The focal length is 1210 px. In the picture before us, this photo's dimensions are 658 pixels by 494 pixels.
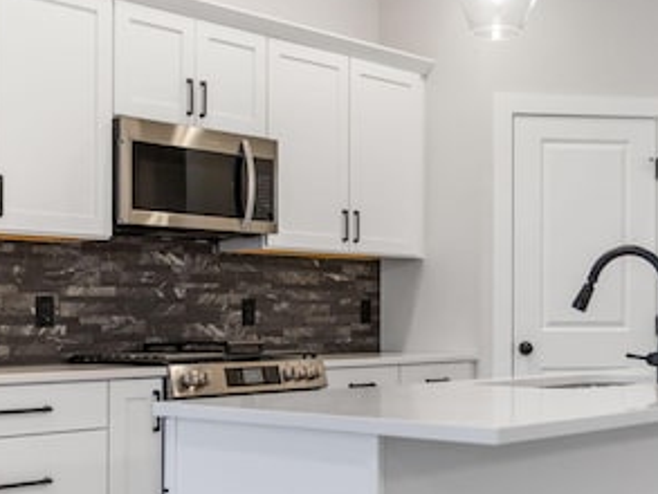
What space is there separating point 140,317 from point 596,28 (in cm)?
244

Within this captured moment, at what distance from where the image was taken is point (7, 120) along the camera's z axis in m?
4.11

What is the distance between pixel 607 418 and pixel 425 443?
0.35 metres

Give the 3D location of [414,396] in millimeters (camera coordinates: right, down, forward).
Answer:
(189, 331, 2658)

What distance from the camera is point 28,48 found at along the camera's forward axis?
4.17 m

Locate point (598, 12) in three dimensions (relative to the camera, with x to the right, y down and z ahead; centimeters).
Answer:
(124, -108, 550)

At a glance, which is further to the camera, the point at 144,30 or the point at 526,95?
the point at 526,95

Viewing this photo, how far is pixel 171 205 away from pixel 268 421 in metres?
2.32

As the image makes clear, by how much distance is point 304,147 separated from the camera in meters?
5.08

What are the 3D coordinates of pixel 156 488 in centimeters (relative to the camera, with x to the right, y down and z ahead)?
(-59, 83, 420)

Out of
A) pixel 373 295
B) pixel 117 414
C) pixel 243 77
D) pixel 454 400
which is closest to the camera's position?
pixel 454 400

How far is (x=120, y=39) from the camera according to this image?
4.43 meters

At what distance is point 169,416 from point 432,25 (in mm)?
3519

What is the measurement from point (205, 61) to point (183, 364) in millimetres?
1208

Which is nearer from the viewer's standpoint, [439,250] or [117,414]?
[117,414]

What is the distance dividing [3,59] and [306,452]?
7.47 feet

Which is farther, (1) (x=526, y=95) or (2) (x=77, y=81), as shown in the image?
(1) (x=526, y=95)

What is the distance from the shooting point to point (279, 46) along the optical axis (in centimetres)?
498

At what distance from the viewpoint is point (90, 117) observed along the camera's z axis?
434 centimetres

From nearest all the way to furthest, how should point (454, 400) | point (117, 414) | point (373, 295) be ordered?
point (454, 400) < point (117, 414) < point (373, 295)

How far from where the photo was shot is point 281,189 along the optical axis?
4996mm

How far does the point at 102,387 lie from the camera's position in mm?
4050

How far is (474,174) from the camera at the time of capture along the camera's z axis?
5.51 metres
